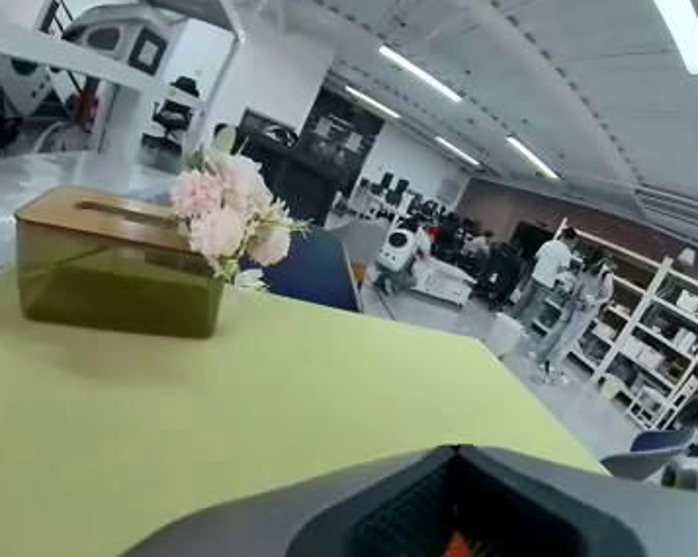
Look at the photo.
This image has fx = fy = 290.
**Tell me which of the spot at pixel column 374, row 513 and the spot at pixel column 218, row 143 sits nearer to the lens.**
the spot at pixel column 374, row 513

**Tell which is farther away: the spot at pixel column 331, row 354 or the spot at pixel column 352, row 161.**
the spot at pixel column 352, row 161

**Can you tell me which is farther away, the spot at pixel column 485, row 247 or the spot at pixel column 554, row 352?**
the spot at pixel column 485, row 247

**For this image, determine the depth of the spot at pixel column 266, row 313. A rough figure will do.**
42 cm

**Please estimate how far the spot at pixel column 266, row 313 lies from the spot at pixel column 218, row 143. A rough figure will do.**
23 cm

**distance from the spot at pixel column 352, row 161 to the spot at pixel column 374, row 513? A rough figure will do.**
574 cm

